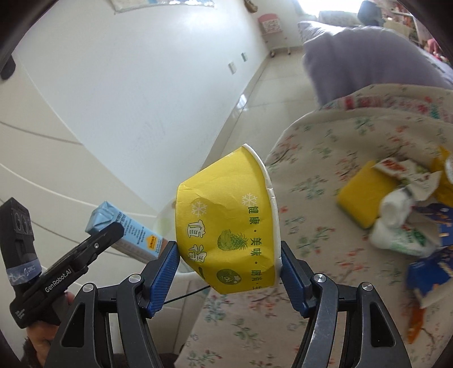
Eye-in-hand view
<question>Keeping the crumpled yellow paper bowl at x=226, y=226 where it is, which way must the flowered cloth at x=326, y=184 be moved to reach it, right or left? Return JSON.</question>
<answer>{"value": "left"}</answer>
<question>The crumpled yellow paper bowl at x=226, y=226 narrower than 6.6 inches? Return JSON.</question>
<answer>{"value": true}</answer>
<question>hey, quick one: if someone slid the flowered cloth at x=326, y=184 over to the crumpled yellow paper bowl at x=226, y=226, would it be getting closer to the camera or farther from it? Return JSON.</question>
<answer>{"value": "closer"}</answer>
